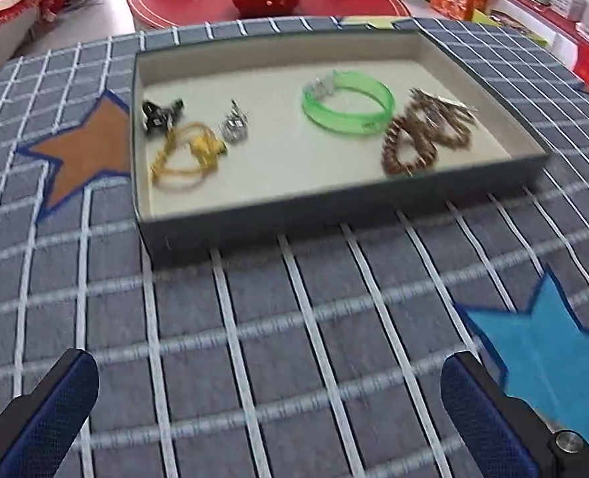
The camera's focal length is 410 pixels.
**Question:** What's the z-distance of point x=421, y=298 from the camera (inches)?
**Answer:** 8.5 inches.

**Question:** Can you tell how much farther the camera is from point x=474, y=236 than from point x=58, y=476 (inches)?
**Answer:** 4.2 inches.

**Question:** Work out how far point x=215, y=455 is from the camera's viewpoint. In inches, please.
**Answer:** 6.2 inches.

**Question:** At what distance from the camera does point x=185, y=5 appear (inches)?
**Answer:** 31.6 inches.

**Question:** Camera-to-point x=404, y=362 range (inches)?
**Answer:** 7.6 inches.

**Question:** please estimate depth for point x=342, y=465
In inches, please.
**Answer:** 6.3 inches.

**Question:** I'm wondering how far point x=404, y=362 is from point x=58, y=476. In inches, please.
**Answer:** 6.9 inches.

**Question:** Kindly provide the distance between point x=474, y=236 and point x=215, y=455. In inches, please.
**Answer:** 7.8 inches.

